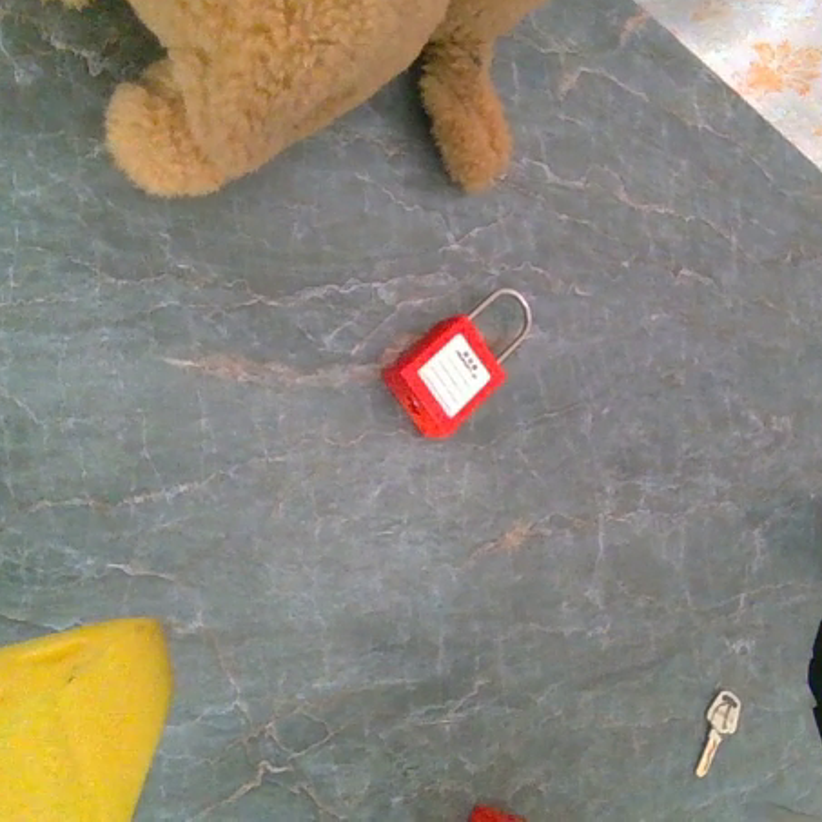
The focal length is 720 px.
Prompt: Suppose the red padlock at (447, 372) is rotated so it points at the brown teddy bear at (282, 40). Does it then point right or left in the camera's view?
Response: left

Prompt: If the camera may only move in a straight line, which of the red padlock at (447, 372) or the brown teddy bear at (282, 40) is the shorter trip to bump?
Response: the brown teddy bear

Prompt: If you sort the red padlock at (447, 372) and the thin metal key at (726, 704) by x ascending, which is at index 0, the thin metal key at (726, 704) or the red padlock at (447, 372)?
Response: the red padlock

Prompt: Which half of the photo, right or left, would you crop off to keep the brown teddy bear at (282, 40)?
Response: right

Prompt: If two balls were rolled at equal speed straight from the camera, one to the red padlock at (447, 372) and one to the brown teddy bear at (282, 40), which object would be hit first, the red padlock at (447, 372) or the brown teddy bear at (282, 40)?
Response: the brown teddy bear

